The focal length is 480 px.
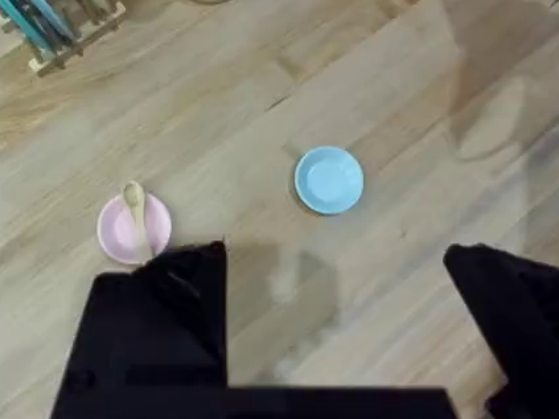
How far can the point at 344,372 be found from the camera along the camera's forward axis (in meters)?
0.534

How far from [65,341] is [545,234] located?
1.840 feet

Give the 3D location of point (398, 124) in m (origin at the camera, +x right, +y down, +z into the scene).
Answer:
(0.140, -0.101, 0.595)

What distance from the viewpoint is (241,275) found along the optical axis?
0.530 meters

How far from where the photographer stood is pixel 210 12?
577mm

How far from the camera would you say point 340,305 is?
0.545 metres

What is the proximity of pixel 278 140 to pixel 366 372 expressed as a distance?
0.277 meters

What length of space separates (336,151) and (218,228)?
16.1 centimetres

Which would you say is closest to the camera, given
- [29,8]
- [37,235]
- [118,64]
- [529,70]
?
[29,8]

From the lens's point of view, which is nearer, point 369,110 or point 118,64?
point 118,64

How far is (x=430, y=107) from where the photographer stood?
1.991 ft

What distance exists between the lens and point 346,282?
55.1cm

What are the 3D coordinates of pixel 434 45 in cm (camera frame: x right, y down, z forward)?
(18.8, -20.2, 62.2)

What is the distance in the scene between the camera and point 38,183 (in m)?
0.506

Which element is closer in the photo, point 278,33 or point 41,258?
point 41,258

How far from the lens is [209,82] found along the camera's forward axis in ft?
1.842

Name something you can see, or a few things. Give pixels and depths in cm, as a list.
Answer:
- spoon [139,213]: 51.3 cm
- pink plate [122,235]: 50.9 cm

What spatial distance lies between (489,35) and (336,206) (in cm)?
30.3
